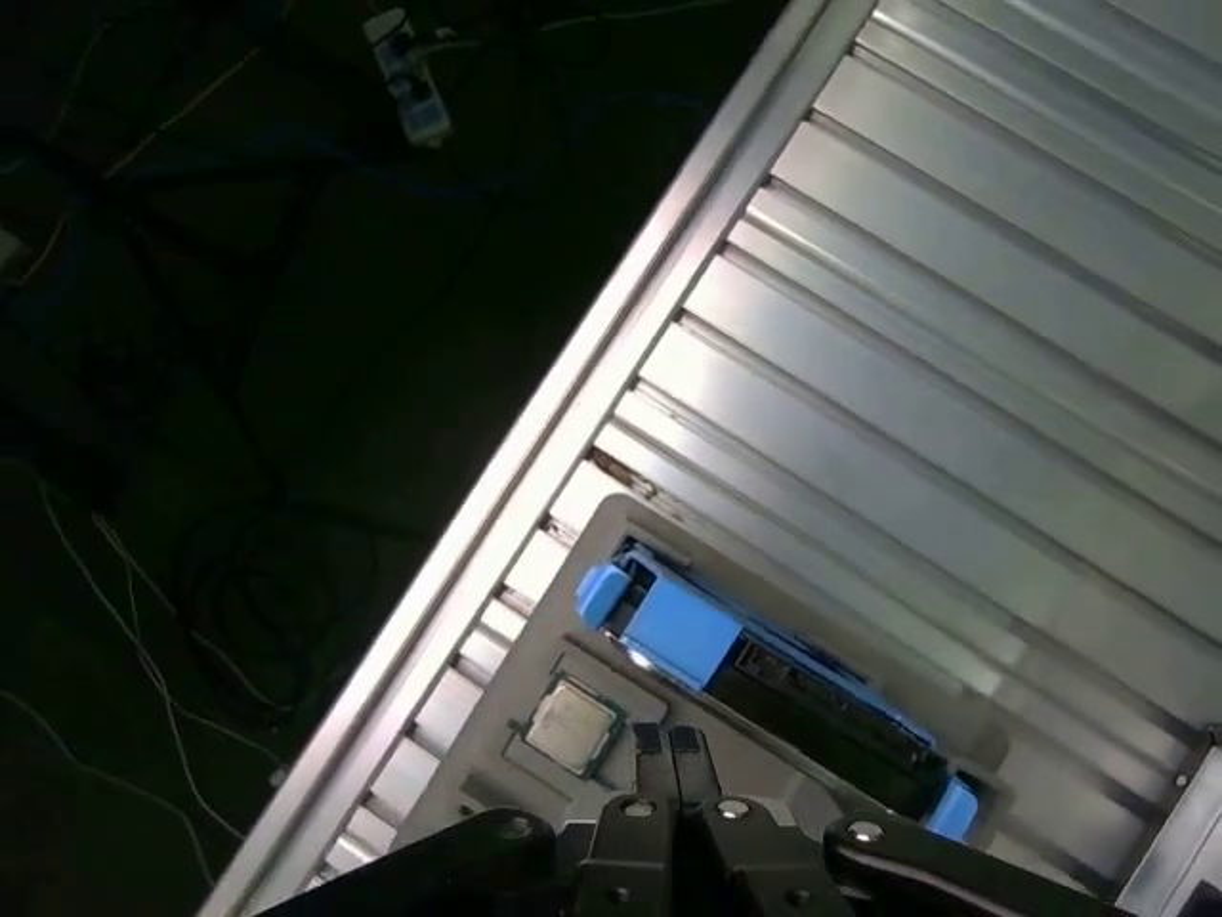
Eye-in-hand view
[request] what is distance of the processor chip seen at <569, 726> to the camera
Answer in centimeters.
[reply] 33.8cm
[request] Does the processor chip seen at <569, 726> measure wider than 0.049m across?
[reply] No
